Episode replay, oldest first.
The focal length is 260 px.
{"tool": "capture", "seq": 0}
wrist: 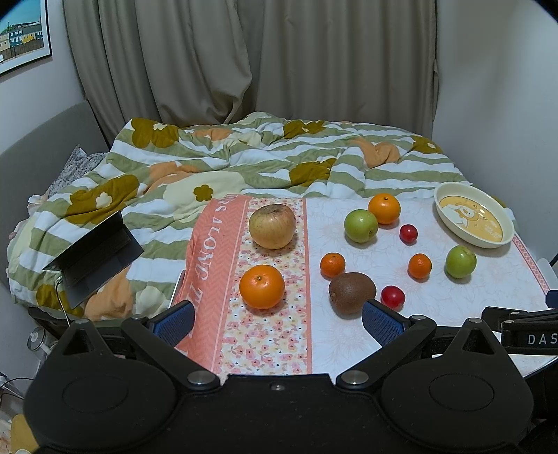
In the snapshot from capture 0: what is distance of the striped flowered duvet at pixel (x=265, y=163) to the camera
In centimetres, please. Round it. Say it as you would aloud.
ninety-six centimetres
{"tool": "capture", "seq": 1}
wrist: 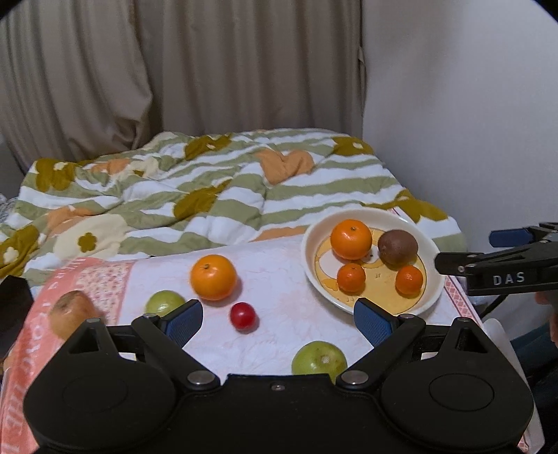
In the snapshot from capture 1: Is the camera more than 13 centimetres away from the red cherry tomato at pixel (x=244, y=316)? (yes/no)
yes
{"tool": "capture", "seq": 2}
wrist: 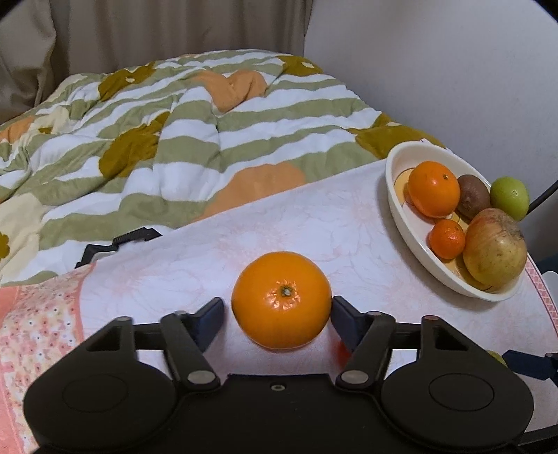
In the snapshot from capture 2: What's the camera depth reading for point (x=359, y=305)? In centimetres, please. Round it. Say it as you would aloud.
eighteen centimetres
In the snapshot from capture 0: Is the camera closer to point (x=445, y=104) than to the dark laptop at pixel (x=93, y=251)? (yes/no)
no
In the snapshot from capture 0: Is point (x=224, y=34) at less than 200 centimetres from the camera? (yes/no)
yes
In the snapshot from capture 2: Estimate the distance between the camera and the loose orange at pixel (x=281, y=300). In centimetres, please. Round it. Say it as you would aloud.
thirteen centimetres
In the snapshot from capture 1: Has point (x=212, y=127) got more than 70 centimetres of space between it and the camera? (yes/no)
yes
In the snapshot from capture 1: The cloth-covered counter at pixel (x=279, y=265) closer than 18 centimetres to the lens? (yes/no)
no
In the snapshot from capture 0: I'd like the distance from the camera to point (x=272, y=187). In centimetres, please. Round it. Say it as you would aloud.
eighty-eight centimetres
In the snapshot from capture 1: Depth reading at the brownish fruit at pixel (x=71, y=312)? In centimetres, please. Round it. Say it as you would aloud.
twenty-three centimetres
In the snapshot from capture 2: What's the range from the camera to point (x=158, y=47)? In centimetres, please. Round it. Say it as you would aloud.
eighty-one centimetres
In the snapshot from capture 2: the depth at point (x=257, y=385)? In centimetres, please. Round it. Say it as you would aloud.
six centimetres
